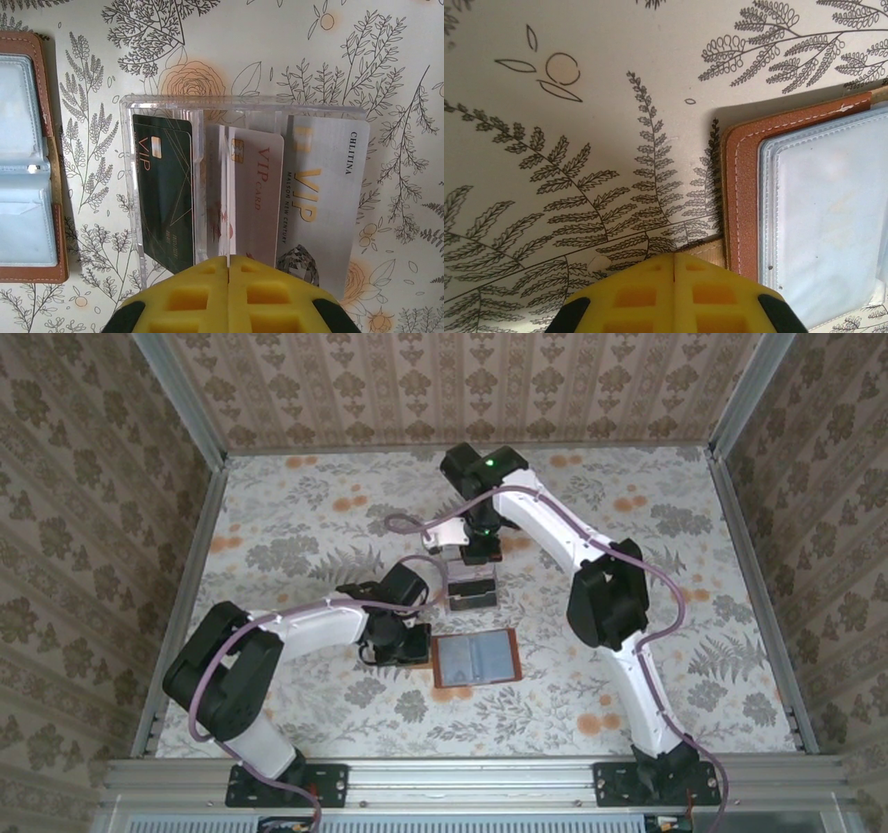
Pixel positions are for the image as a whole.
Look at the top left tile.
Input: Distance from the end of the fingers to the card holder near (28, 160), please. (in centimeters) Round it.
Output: 14 centimeters away.
